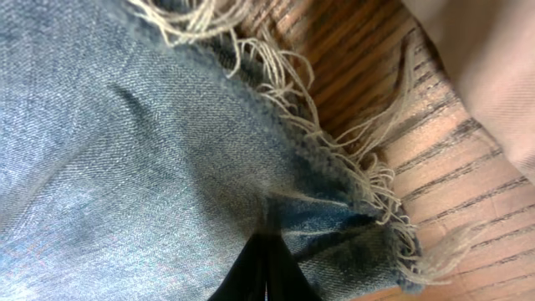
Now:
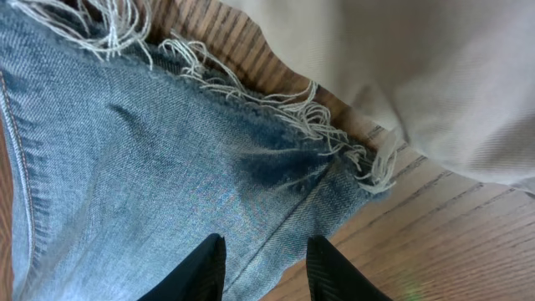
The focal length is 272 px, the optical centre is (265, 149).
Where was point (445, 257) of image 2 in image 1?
out of view
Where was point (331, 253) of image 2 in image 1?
on the gripper
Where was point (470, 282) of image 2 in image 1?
out of view
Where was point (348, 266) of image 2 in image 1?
on the gripper
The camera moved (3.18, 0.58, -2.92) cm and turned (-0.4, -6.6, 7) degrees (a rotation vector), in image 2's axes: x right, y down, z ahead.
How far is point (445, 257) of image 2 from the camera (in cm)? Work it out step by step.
Match in image 1: out of view, so can't triangulate
Depth ≈ 12.4 cm
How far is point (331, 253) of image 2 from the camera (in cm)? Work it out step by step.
Match in image 1: it moves with the camera, so can't triangulate
Depth ≈ 7.5 cm
